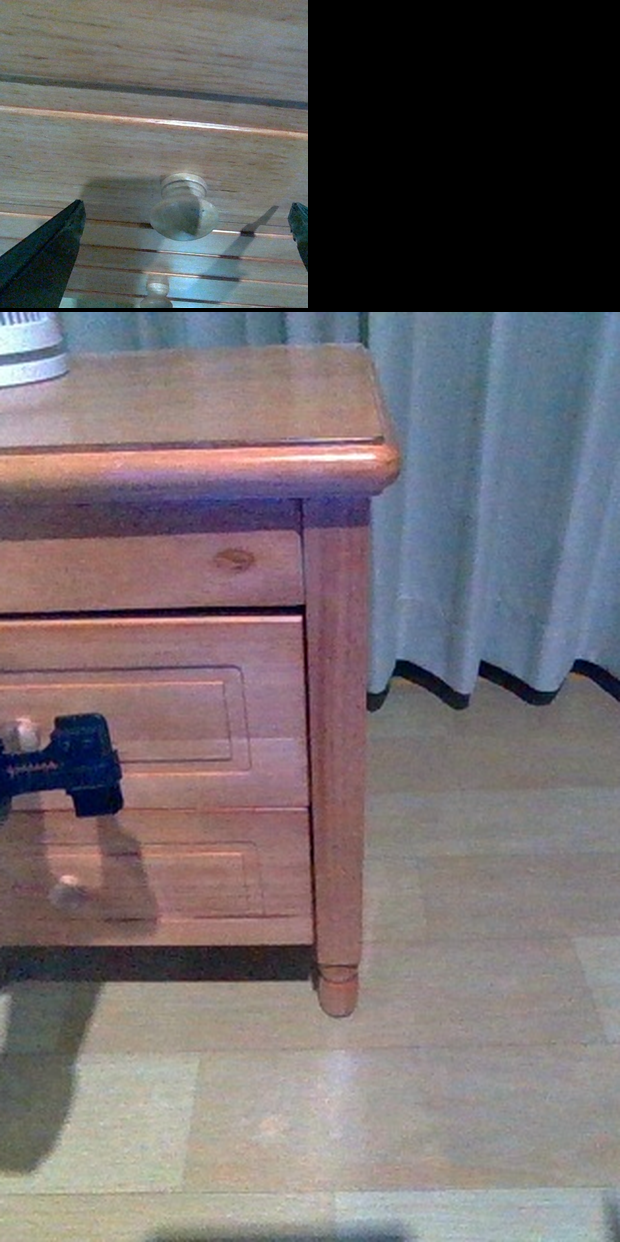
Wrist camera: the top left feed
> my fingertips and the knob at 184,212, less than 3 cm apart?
yes
